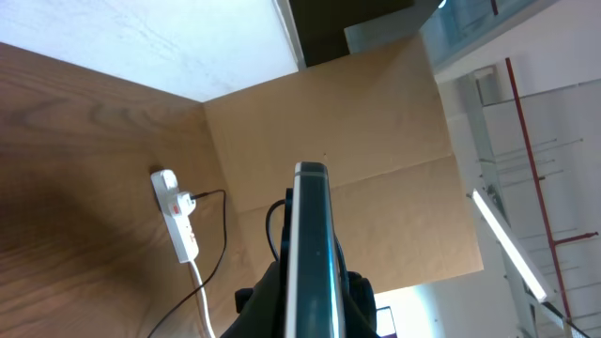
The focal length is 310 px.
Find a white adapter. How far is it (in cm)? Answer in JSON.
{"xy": [176, 203], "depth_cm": 63.0}
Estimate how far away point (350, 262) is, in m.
1.050
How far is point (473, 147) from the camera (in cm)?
320.0
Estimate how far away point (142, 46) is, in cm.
51.2
